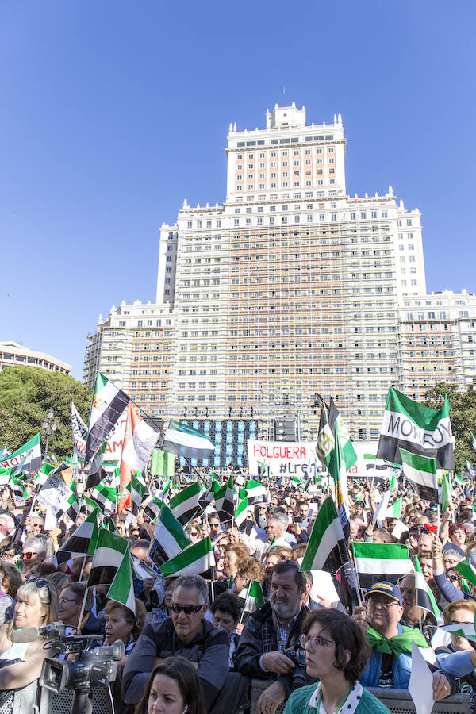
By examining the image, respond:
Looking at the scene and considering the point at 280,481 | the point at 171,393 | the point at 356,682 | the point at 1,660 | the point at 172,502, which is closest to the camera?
the point at 356,682

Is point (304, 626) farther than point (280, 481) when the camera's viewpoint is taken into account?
No

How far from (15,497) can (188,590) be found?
13872 mm

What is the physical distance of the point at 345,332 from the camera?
71125 mm

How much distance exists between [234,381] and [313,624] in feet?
227

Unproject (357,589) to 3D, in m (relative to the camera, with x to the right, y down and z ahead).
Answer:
(0.96, 1.87, 4.21)

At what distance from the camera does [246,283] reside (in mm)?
75938

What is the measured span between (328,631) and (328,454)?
7.19 m

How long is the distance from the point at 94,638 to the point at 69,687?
0.38 m

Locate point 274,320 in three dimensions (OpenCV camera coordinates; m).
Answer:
(5.15, -5.15, 73.38)

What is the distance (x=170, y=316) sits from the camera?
7900 cm

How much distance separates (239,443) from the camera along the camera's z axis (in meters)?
66.4

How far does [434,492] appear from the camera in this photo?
8883mm

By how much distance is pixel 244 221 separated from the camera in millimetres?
79438

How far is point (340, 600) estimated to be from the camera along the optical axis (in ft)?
16.2

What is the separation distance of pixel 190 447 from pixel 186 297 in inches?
2593

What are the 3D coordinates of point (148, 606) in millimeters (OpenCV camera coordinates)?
(-925, 2585, 5441)

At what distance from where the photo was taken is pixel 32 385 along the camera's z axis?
58.6 metres

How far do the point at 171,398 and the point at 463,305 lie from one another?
141ft

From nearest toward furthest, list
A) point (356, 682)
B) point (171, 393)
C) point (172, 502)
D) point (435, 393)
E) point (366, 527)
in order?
point (356, 682) → point (172, 502) → point (366, 527) → point (435, 393) → point (171, 393)

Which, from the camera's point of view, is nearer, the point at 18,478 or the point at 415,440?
the point at 415,440

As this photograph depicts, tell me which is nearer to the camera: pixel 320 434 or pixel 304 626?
pixel 304 626

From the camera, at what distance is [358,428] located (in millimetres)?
66688
